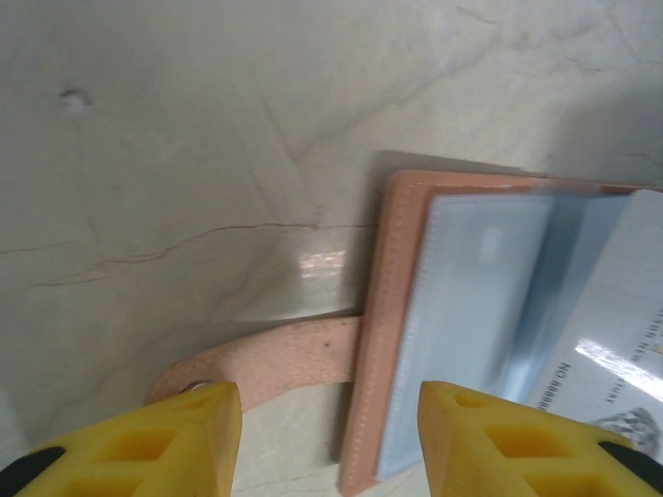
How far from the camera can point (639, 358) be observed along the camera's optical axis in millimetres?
118

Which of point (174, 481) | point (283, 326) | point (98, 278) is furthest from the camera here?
point (283, 326)

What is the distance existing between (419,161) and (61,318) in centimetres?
9.0

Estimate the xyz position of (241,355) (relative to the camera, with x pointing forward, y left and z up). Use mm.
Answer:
(102, 21, -27)

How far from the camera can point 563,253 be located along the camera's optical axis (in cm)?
14.1

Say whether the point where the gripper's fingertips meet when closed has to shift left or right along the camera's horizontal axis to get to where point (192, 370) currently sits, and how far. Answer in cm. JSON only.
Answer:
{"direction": "left", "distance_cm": 3.2}

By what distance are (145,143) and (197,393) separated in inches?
1.98

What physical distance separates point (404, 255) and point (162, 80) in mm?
69

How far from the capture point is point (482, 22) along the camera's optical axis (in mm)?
102

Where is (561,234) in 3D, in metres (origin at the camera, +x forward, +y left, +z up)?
(0.140, -0.082, 0.005)

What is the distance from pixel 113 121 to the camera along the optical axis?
0.07 meters

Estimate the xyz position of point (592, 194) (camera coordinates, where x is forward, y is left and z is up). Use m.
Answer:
(0.145, -0.096, 0.020)

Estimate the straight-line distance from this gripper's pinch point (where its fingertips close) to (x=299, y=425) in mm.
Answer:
36

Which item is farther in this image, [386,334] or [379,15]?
[386,334]

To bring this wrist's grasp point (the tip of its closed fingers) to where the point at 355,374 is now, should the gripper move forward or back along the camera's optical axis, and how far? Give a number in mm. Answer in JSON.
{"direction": "forward", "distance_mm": 28}

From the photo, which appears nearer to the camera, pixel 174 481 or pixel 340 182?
pixel 174 481

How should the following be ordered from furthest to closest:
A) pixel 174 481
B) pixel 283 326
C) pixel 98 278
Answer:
pixel 283 326 → pixel 98 278 → pixel 174 481

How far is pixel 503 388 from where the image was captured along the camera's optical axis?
160mm

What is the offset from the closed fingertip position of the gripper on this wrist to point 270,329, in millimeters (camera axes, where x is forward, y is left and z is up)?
(11, 15, 15)

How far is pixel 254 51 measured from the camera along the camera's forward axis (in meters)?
0.08

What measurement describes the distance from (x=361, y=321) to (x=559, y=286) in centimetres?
7.9

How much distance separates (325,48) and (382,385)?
0.09m

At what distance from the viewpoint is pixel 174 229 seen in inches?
3.28

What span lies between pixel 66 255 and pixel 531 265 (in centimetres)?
13.5

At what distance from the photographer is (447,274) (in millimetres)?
117

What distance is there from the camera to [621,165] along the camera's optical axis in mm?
160
